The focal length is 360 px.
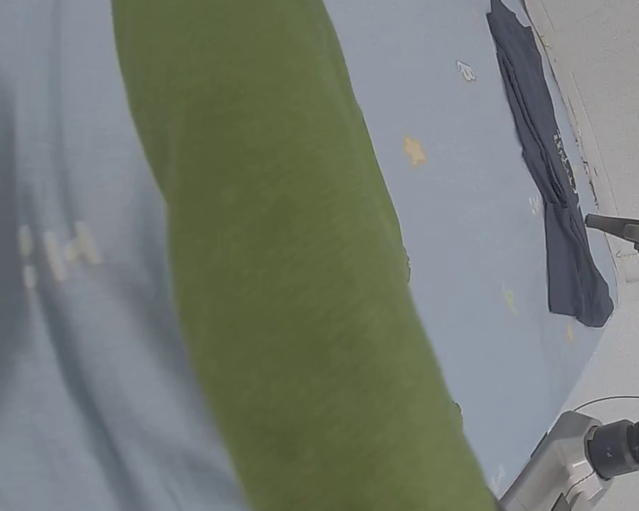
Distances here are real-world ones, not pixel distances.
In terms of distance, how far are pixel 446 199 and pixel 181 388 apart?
0.326 metres

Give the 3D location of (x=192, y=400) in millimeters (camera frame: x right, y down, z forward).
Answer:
(-81, 89, 220)

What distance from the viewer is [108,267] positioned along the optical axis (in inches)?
8.19

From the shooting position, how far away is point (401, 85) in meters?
0.392

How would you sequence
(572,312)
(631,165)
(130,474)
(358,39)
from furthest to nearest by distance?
(631,165), (572,312), (358,39), (130,474)

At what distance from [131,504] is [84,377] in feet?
0.258

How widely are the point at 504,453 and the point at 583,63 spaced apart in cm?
98.1

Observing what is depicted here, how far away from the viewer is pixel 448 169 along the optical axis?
0.413 metres

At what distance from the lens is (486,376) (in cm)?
38.1

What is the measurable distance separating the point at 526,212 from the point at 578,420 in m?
0.357

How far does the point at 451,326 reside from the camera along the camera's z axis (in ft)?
1.191

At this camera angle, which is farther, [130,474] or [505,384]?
[505,384]

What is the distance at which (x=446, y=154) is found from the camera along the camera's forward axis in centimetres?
41.8

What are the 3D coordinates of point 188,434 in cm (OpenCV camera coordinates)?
(-8.4, 10.9, 21.4)

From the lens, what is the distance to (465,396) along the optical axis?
1.169ft

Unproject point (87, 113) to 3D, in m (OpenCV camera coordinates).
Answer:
(-0.152, -0.087, 0.212)

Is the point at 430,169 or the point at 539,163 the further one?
the point at 539,163

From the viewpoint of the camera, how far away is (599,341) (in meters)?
0.624

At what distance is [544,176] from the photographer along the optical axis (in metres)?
0.579

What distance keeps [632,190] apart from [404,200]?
0.812 meters

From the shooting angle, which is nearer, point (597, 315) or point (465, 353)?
point (465, 353)

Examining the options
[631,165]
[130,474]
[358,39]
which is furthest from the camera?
[631,165]
